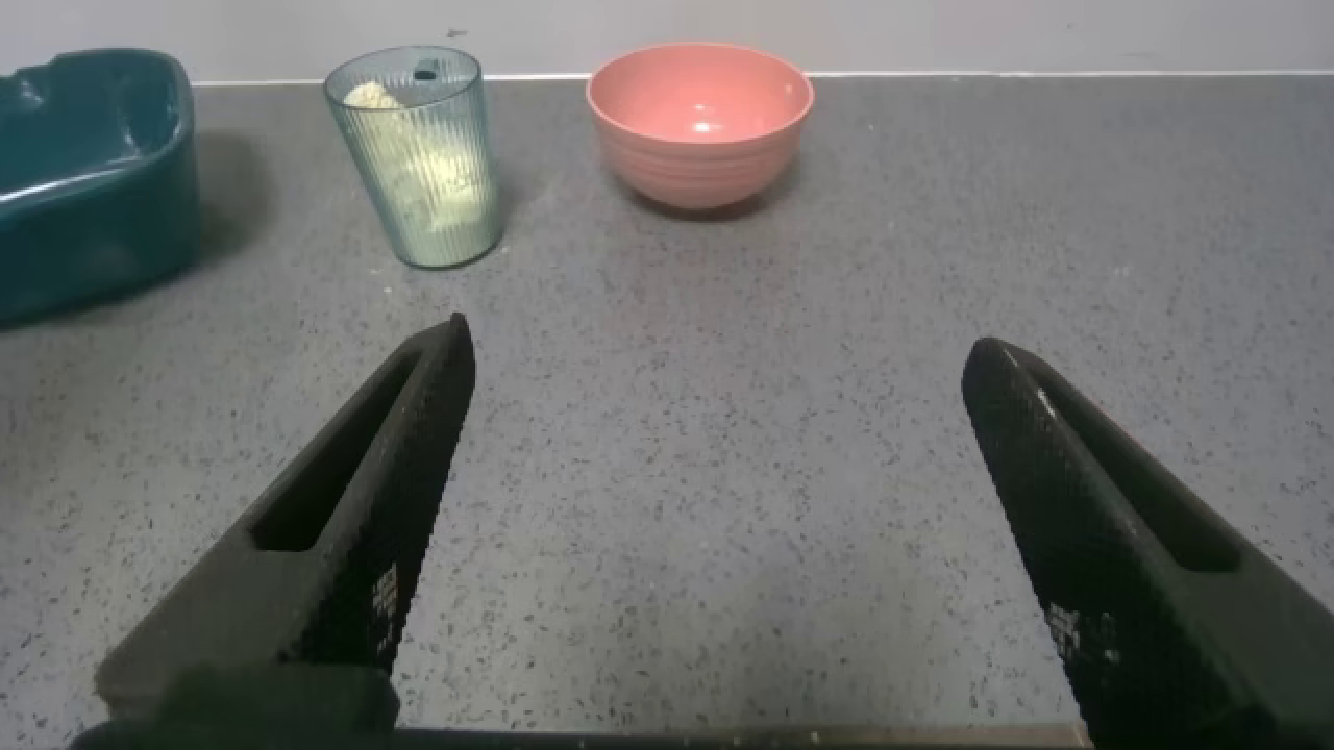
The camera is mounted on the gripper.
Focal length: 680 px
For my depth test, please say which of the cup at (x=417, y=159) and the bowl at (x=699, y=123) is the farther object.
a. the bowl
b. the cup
a. the bowl

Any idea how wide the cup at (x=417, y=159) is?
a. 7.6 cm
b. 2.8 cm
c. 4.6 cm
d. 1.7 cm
a. 7.6 cm

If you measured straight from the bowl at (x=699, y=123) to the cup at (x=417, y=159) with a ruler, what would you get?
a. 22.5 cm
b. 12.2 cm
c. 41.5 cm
a. 22.5 cm

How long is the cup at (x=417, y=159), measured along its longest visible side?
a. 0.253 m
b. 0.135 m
b. 0.135 m

